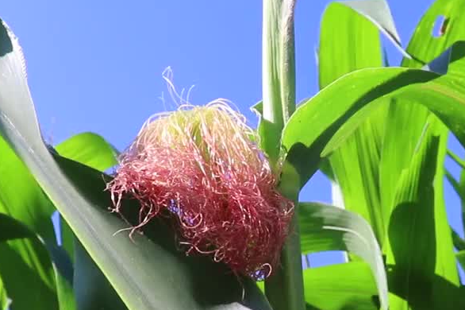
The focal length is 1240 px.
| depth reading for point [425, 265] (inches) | 31.5 |
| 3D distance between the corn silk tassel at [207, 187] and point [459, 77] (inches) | 7.4 |
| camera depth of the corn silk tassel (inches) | 21.9 |
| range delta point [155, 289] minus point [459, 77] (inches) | -6.9 |
